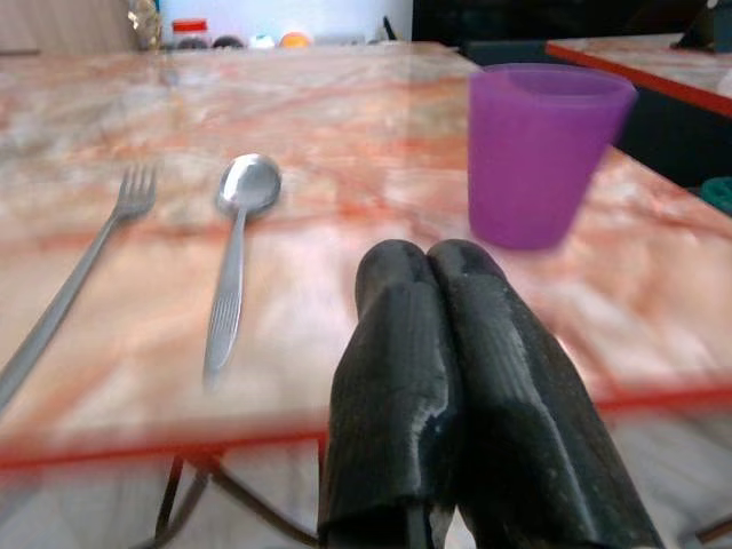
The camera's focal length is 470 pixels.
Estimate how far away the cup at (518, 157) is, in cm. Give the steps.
Real size ≈ 6.2 cm
Edge pixels: (468, 157), (602, 157)
Size in the image = 602 - 468 = 134 px
Distance = focal length * real size / size in the image = 470 * 6.2 / 134 = 21.7 cm
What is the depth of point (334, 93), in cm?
54.6
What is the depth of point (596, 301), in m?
0.20
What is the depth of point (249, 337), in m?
0.19
